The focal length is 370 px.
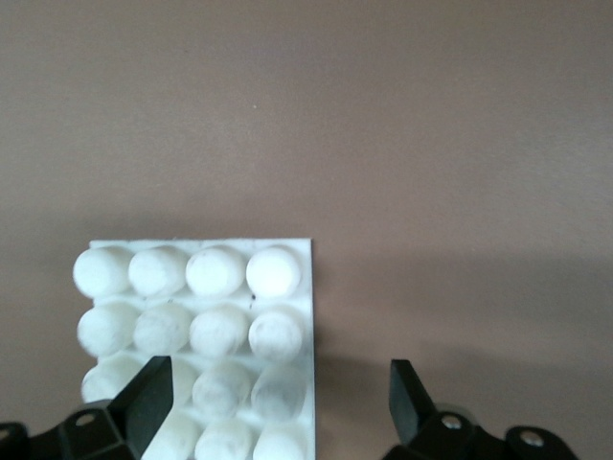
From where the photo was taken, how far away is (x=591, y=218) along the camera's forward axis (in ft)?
0.572

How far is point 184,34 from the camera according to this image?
0.196 m

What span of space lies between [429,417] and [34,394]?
24.0 centimetres

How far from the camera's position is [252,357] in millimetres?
200

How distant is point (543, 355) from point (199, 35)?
0.787ft

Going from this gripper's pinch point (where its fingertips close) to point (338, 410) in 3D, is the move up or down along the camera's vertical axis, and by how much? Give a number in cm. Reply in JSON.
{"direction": "down", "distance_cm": 3.7}

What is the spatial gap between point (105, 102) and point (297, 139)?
0.111m

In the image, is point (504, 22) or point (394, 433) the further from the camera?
point (394, 433)

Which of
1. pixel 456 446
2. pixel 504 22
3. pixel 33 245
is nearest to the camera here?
pixel 456 446

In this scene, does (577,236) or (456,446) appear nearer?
(456,446)

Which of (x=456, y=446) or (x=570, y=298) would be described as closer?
(x=456, y=446)

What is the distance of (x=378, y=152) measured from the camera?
18.6 centimetres

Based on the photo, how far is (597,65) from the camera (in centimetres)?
16.9

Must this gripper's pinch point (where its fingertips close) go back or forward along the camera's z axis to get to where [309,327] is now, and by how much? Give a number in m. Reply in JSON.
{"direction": "forward", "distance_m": 0.030}

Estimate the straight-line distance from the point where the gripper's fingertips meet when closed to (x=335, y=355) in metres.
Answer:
0.043

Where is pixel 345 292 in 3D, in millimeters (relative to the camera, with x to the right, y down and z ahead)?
(19, 32, 195)

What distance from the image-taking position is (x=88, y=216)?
8.36 inches

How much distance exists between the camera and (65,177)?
21.2cm

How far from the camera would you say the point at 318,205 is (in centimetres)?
19.3

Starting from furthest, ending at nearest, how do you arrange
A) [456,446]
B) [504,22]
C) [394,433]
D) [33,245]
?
[33,245] → [394,433] → [504,22] → [456,446]

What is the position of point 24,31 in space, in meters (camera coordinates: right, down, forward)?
(-0.161, -0.114, 0.209)

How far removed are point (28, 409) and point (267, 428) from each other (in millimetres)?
153

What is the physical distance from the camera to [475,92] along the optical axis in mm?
178

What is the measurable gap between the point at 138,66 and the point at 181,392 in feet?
0.589

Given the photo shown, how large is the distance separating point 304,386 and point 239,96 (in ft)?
0.506

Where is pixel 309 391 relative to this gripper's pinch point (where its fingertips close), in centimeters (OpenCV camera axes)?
(1.1, 2.6, 3.4)

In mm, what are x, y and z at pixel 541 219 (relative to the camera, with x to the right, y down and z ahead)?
(112, -6, 178)
